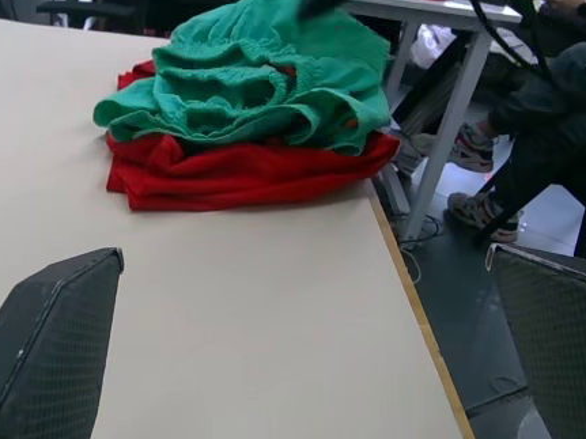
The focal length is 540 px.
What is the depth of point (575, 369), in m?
0.075
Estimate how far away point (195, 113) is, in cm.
37.5
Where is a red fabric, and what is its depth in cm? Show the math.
Position in the image: (158, 177)
Opposite edges: (111, 173), (377, 171)
Size in pixels = √((377 - 111)² + (173 - 171)²) = 266 px
Physical size ≈ 18.7 cm
Depth = focal length × physical size / size in pixels = 540 × 18.7 / 266 = 38.0 cm
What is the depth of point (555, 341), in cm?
8.0
